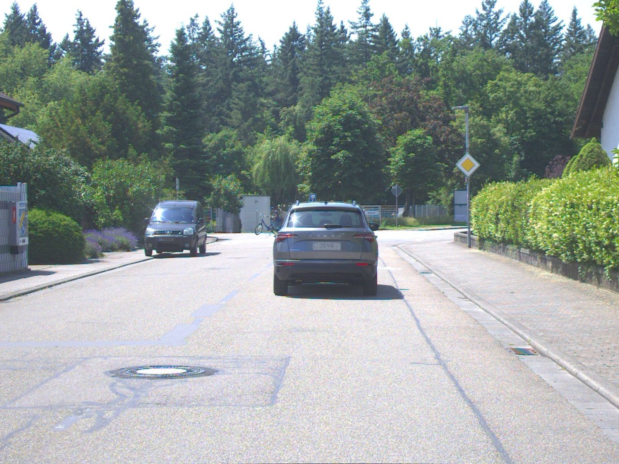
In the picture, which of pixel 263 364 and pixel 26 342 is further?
pixel 26 342

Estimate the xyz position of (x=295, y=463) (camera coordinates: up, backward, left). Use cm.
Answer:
(-138, -792, 8)

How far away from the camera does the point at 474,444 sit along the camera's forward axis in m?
8.57

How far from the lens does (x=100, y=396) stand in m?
10.4

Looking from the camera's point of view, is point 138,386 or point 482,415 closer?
point 482,415

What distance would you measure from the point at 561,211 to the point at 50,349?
552 inches

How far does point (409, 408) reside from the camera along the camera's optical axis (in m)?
9.96

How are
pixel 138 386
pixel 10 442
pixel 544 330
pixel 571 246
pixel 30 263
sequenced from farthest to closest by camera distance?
pixel 30 263 → pixel 571 246 → pixel 544 330 → pixel 138 386 → pixel 10 442

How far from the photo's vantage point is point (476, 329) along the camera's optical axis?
16.4 metres

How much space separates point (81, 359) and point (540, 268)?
18.5m

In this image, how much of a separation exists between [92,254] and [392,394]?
92.2 feet

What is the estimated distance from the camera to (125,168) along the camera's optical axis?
51.3 meters

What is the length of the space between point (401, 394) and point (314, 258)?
1108cm

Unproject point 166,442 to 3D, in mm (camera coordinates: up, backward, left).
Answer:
(-1334, -8470, 908)

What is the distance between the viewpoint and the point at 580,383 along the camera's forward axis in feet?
37.9

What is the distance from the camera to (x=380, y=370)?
1220 cm

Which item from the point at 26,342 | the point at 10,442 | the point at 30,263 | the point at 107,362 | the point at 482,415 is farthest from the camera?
the point at 30,263

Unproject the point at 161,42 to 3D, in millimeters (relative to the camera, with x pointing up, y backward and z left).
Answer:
(9614, -67834, 7567)

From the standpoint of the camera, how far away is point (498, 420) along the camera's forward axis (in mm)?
9559

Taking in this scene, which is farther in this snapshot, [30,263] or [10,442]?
[30,263]

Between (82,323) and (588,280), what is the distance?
1116cm

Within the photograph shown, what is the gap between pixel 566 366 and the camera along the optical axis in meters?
12.8

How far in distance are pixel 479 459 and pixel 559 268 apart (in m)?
20.6
